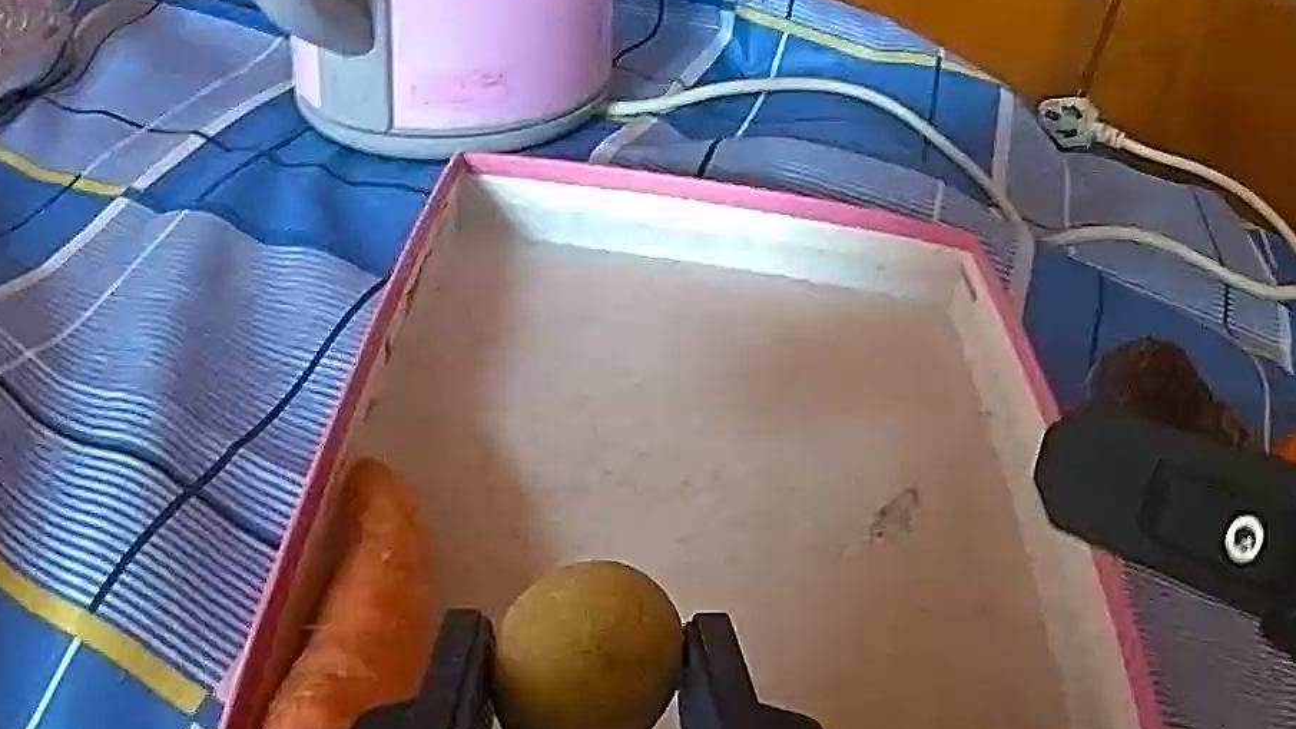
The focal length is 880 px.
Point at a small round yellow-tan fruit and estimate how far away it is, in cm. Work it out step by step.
Position in the image: (592, 638)
Endpoints: (494, 666), (679, 666)
Size in pixels = 679 − 494 = 185 px
Real size ≈ 2.4 cm
Distance from the camera = focal length × real size / size in pixels = 880 × 2.4 / 185 = 11.4 cm
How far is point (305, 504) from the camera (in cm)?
17.8
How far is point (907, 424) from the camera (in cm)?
25.5
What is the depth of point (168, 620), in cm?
17.8
